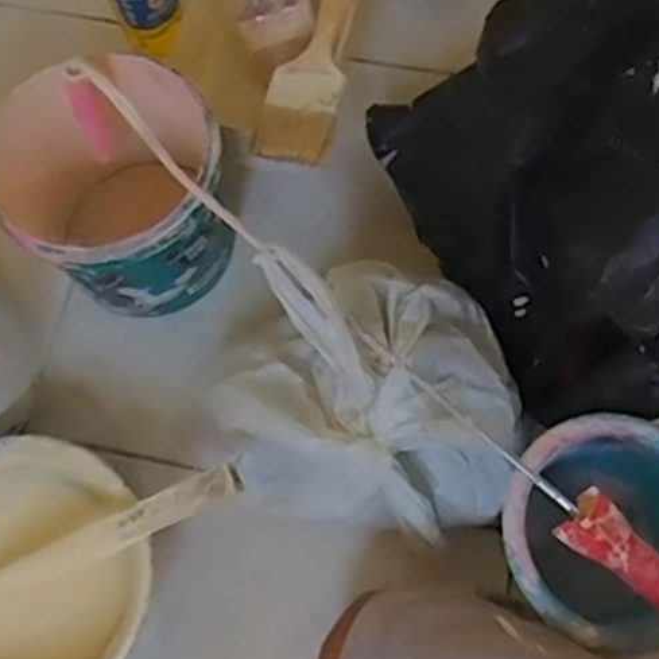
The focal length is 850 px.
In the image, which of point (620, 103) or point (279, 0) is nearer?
point (620, 103)

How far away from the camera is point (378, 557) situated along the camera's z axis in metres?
0.65

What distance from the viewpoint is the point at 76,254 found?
0.59 m

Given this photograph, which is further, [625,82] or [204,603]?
[204,603]

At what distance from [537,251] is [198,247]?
26.2 centimetres

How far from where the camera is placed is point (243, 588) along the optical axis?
660 millimetres

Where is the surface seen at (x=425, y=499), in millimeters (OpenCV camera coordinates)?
(69, 122, 621)

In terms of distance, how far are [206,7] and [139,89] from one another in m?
0.16

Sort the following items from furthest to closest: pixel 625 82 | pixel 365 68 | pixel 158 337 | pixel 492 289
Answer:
pixel 365 68, pixel 158 337, pixel 492 289, pixel 625 82

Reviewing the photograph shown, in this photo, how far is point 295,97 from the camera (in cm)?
68.1

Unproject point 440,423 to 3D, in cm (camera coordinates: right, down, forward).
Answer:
(7.4, 6.3, 57.4)

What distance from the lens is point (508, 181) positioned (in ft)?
2.00

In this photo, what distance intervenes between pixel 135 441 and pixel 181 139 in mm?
246

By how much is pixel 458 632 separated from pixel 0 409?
38.8cm

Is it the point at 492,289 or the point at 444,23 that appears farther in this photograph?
the point at 444,23

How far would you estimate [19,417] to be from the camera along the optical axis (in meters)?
0.71

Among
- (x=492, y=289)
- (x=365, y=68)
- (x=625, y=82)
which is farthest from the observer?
(x=365, y=68)

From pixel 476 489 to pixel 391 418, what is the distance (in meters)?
0.09

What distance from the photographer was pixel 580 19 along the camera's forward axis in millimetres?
559

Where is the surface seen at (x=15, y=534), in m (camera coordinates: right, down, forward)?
(-0.236, 0.154, 0.669)

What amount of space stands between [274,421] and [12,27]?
0.78 metres

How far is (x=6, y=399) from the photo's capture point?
688 millimetres

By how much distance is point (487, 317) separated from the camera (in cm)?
63.9
